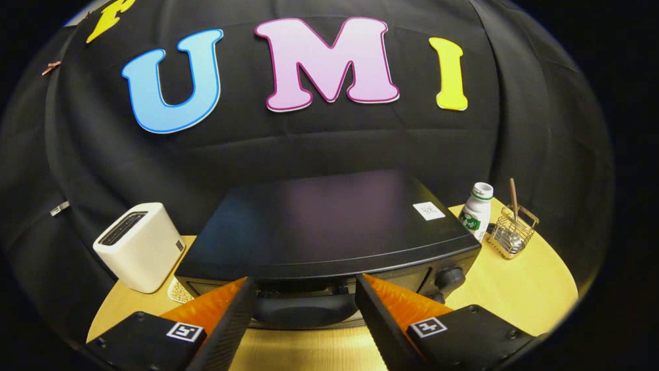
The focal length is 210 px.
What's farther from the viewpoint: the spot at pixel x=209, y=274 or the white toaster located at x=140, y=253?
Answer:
the white toaster located at x=140, y=253
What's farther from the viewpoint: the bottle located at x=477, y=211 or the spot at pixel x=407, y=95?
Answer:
the spot at pixel x=407, y=95
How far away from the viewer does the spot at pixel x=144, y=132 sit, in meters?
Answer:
0.44 m
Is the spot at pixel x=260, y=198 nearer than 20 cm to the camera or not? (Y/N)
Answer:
N
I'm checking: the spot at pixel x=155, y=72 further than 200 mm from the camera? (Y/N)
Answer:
Y
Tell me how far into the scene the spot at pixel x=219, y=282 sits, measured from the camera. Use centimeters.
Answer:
15 cm
